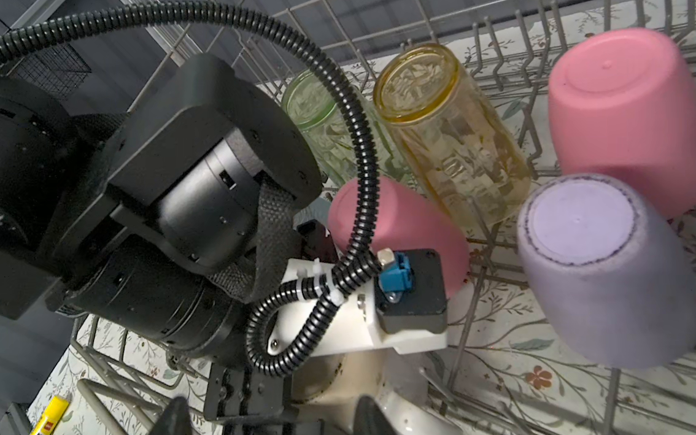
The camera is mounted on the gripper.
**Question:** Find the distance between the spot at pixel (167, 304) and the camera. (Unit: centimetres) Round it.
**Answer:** 18 centimetres

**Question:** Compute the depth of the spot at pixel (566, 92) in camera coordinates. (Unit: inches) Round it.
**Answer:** 11 inches

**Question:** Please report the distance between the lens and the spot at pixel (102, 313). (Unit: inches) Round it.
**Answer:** 7 inches

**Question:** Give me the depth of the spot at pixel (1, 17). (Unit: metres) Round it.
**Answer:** 0.60 metres

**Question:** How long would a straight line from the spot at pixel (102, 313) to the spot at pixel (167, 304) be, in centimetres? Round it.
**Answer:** 3 centimetres

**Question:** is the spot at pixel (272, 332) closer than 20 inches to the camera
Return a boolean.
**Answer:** true

